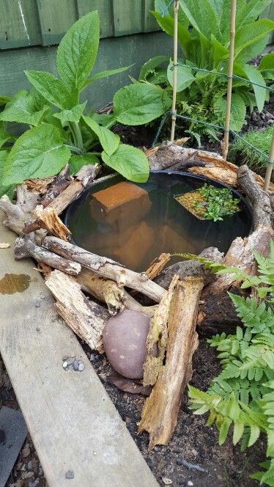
Teleop here, how wide is the large green leaf at (78, 50) so I can set the jaws in m? Use a full sentence.

Measured across, the large green leaf at (78, 50) comes to 0.14 m.

Width across the weathered tree branch at (105, 268), please. I need it in m. Use a full sentence.

The true width of the weathered tree branch at (105, 268) is 0.05 m.

what's the real distance the black pond liner at (156, 223) to the large green leaf at (78, 50)
I need it in m. Use a full sentence.

From the black pond liner at (156, 223) to the large green leaf at (78, 50) it is 0.68 m.

0.2 m wide hole, the round rock at (127, 342) pass or not

Yes.

Measure the weathered tree branch at (105, 268) for me, longest side. I need it in m. Use a full sentence.

Along its longest axis, the weathered tree branch at (105, 268) measures 0.36 m.

Out of the large green leaf at (78, 50) and the driftwood log at (173, 364), which is closer in? Use a full sentence.

Comparing the large green leaf at (78, 50) with the driftwood log at (173, 364), the nearer to the camera is the driftwood log.

